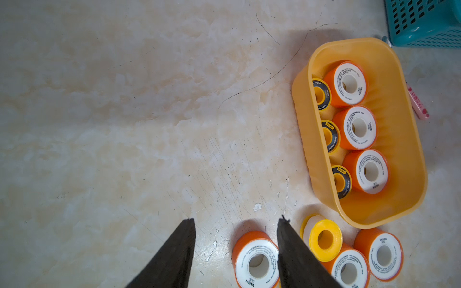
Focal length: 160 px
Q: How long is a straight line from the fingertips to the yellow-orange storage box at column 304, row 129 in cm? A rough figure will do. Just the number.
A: 20
